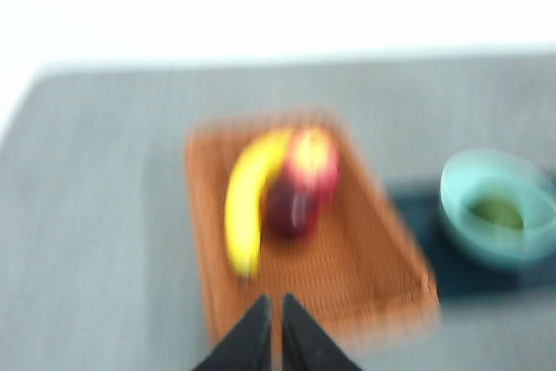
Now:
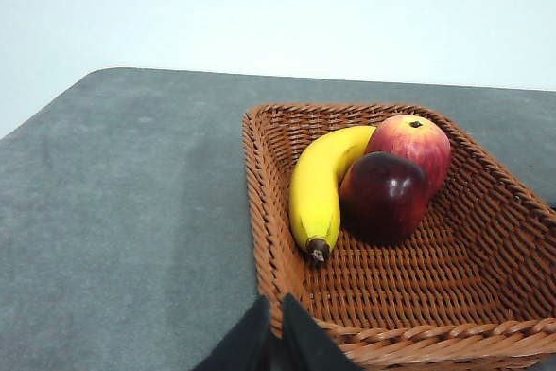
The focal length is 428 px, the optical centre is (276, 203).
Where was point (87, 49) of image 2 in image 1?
[26, 55]
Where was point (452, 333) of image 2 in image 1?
hidden
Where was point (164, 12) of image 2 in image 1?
[95, 16]
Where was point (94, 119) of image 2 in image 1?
[51, 141]
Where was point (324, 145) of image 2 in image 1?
[248, 173]
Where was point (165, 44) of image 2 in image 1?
[101, 45]
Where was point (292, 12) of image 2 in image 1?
[217, 8]
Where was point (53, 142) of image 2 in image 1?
[22, 173]
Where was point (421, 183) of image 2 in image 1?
[315, 209]
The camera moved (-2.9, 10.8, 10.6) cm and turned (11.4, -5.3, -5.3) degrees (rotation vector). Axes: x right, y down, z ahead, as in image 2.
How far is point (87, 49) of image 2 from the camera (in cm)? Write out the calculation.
In image 1: (26, 55)
Lens distortion: small
Corrected for the turn = (26, 55) rotated by (-11.4, 5.3, 5.3) degrees = (97, 131)
Disparity in y = 131 - 49 = 82 px
Pixels from centre = 131 - 203 = -72 px
Depth = (focal length × move down - pixels from centre × move ahead) / disparity = (428 × 10.8 - (-72) × 10.6) / 82 = (4622.4 - (-763.2)) / 82 = 5385.6 / 82 = 65.7 cm
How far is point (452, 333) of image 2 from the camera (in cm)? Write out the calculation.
In image 1: hidden, so can't triangulate
Estimated depth ≈ 19.0 cm
